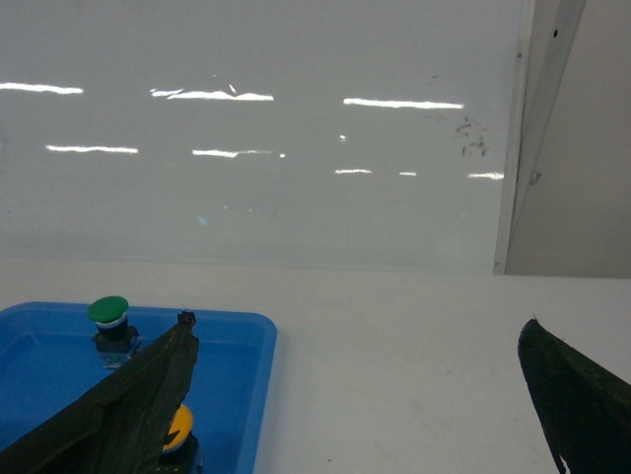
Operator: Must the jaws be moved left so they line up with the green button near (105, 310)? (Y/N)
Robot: Y
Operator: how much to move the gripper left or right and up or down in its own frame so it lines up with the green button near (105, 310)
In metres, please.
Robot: 0.230 to the left, then 0.185 down
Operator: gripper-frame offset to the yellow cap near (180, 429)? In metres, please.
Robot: 0.113 to the left, then 0.188 down, then 0.102 forward
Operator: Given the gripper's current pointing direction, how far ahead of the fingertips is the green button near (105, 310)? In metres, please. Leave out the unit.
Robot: 0.229
